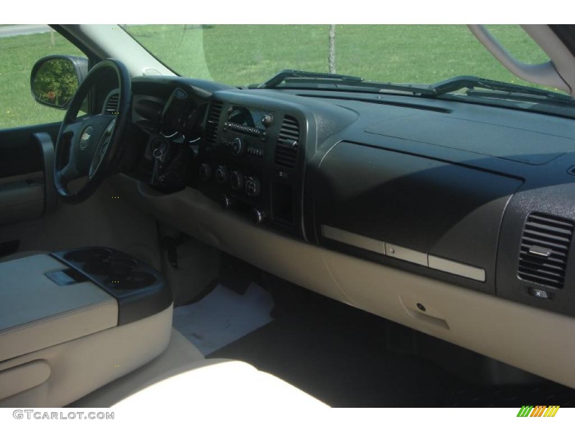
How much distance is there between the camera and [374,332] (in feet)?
9.75

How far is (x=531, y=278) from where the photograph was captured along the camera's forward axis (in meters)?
1.84

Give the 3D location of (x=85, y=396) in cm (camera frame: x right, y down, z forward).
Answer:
(-57, 51, 192)

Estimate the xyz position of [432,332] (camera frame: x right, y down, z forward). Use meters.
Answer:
(0.50, 0.40, 2.37)

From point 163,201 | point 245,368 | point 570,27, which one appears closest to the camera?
point 570,27

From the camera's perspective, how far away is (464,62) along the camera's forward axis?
2.72 metres

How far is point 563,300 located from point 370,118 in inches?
39.4

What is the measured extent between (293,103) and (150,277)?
0.81 meters

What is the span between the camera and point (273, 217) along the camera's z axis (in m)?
2.54

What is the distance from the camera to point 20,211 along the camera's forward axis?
3172 mm

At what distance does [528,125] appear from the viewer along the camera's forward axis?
228 centimetres

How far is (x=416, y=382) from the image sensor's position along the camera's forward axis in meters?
2.79

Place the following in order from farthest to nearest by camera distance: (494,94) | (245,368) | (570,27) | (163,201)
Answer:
(163,201) → (494,94) → (245,368) → (570,27)

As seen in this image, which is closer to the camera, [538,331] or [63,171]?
[538,331]

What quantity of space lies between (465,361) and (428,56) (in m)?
1.27

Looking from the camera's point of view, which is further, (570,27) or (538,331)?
(538,331)

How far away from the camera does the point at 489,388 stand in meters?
2.62

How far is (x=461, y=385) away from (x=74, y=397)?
5.01ft

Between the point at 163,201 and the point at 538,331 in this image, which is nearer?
the point at 538,331

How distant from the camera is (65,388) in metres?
1.85

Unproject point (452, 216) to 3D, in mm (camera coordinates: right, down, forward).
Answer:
(478, 2, 1976)

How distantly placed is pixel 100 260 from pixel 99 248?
0.13 m

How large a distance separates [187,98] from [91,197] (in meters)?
0.88
